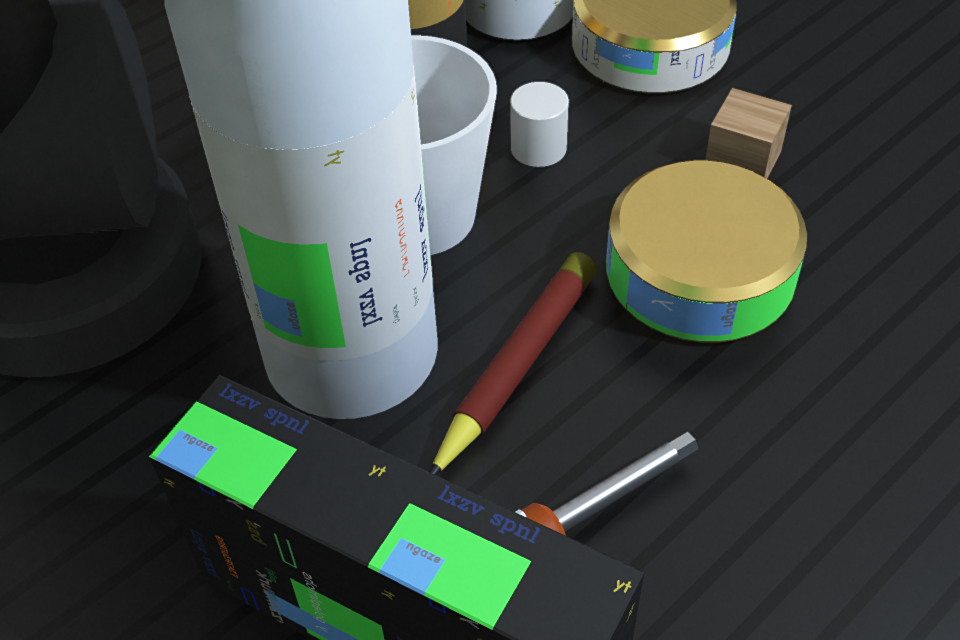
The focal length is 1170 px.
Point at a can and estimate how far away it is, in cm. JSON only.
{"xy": [705, 251], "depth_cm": 49.6}
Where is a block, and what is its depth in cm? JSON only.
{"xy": [748, 132], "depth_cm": 55.1}
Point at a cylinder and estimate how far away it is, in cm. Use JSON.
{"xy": [539, 124], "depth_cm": 56.1}
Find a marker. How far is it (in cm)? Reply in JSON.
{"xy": [515, 357], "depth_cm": 48.9}
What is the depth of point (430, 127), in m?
0.557
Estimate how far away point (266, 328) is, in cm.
45.8
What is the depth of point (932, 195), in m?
0.563
